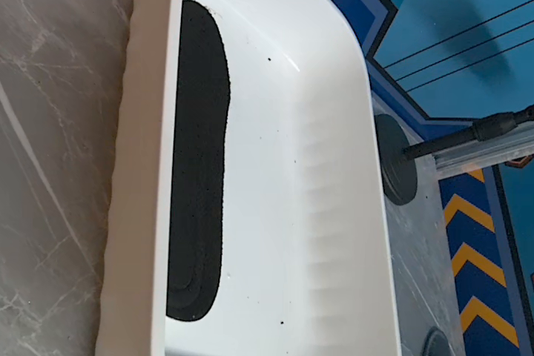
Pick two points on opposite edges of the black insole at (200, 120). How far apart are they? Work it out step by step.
True span ≈ 22.9 cm
Edges: (190, 320), (207, 10)
Span in the image = √((207 − 190)² + (320 − 10)²) = 310 px
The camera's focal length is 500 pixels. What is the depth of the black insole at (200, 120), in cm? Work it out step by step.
Distance from the camera = focal length × true span / span in the image = 500 × 22.9 / 310 = 36.9 cm
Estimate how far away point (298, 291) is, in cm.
41.8
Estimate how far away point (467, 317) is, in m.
0.78
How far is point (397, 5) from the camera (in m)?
0.58
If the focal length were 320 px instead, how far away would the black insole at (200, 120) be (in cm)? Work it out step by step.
Distance from the camera = focal length × true span / span in the image = 320 × 22.9 / 310 = 23.6 cm
